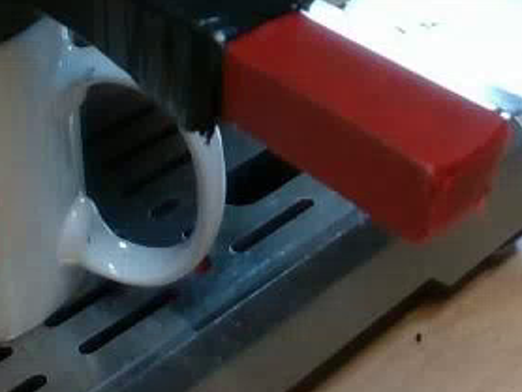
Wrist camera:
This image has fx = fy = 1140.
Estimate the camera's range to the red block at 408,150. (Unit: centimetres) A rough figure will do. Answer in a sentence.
The range from the camera to the red block at 408,150 is 17 cm.
